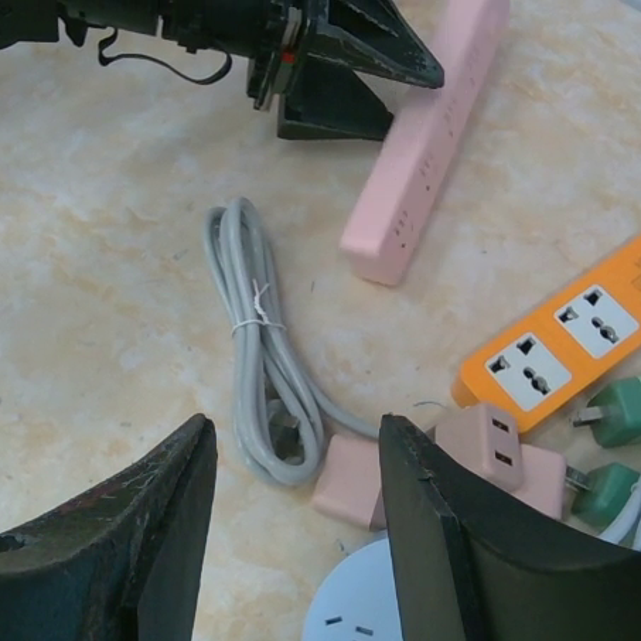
(1) To reach the plug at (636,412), which way would the pink power strip at (381,235) need to slide across the image, right or left?
1. left
2. right
Solution: 2
(2) To line up with the orange power strip at (556,351), does the gripper go right or left?
1. left
2. right
Solution: 2
(3) Does the orange power strip at (556,351) need to move down or up in the image so that it reaches the pink power strip at (381,235)?
1. down
2. up
Solution: 2
(4) Down or up: in the picture, where is the pink power strip at (381,235) compared with the plug?
1. down
2. up
Solution: 2
